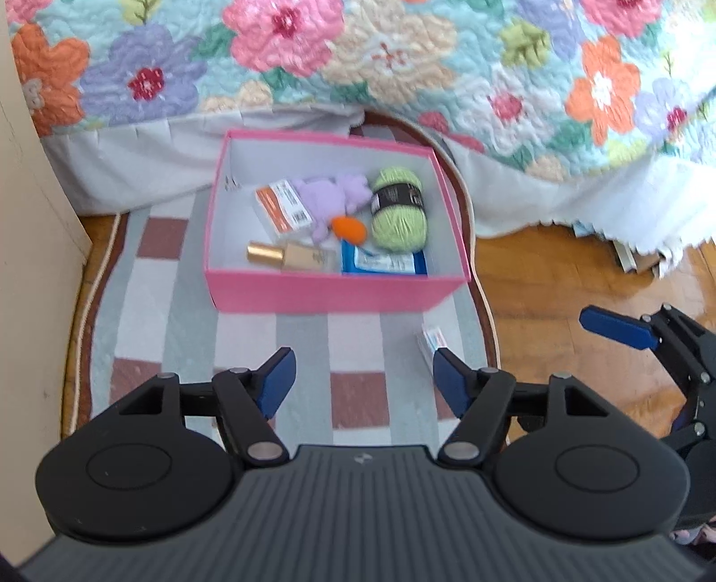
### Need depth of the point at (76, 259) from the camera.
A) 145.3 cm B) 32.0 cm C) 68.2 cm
B

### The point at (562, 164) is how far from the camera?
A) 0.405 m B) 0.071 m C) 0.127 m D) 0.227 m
A

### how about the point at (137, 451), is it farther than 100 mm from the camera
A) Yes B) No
B

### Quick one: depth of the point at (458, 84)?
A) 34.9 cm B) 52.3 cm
A

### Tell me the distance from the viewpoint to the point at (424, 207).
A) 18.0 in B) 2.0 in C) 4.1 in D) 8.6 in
A

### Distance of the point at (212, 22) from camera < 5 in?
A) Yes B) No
B

